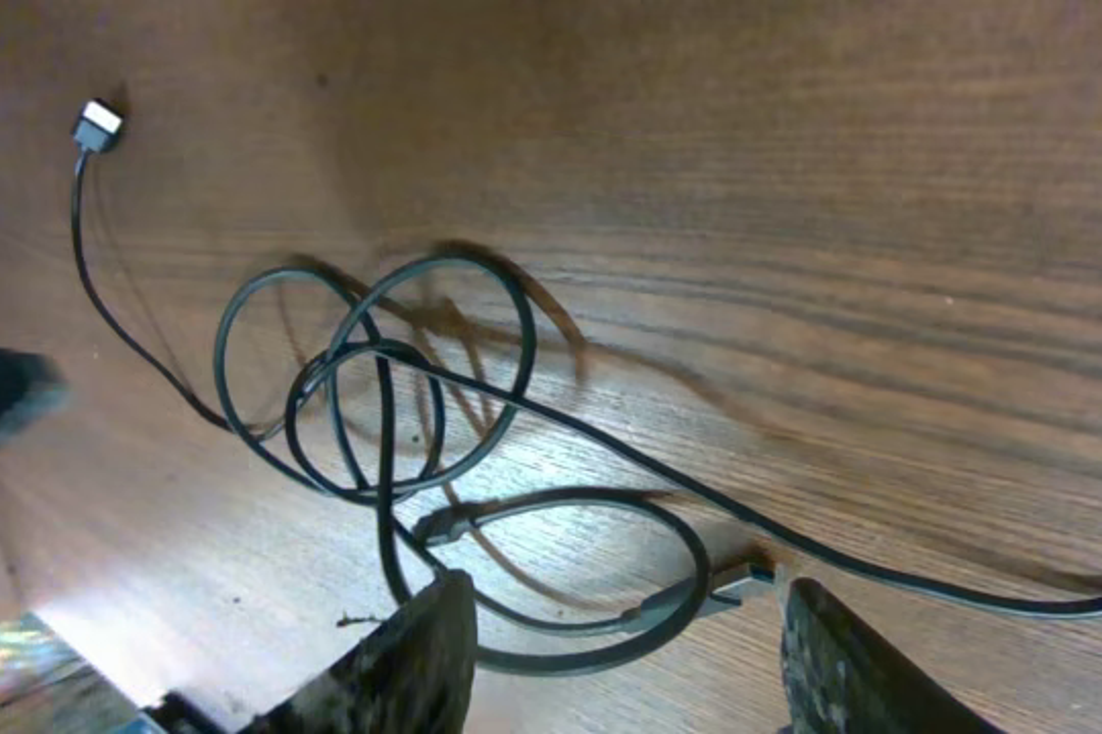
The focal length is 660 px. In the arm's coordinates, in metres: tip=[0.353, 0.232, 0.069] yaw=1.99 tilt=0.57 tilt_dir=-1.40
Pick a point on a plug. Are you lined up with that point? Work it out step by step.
Plug: pixel (98, 123)
Spot straight below the gripper: (809, 430)
Error right in the image ≈ -0.338 m
Error up in the image ≈ 0.081 m
Image right, in the arm's axes = (cos(yaw), sin(yaw)) = (cos(1.99), sin(1.99)) = (-0.407, 0.913)
Image up, in the arm's axes = (-sin(yaw), cos(yaw)) = (-0.913, -0.407)
Move = error right · image right + error up · image up = -0.338 · (-0.407, 0.913) + 0.081 · (-0.913, -0.407) = (0.064, -0.342) m
Goal = tip + move = (0.353, 0.232) + (0.064, -0.342) = (0.417, -0.110) m
Length of the move = √(0.064² + (-0.342)²) = 0.348 m
Lined up (within 0.02 m)? 0.348 ≥ 0.02, so no
